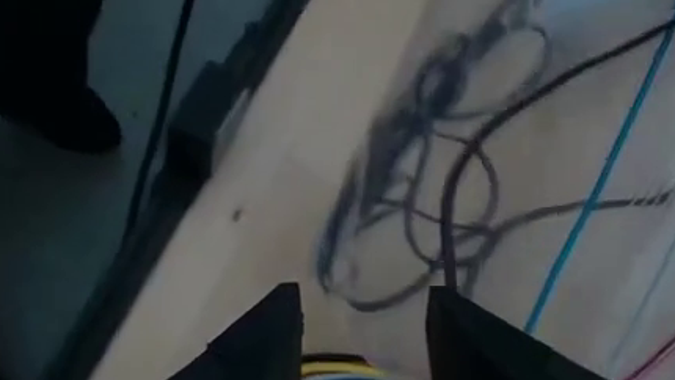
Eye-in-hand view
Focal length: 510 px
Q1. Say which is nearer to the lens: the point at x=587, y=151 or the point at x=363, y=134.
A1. point at x=363, y=134

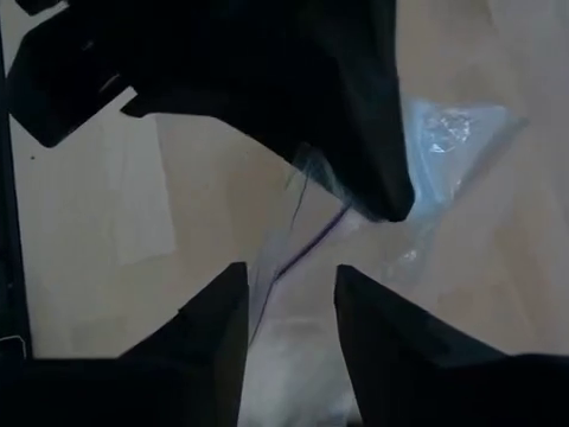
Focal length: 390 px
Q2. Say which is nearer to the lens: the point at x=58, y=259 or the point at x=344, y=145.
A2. point at x=344, y=145

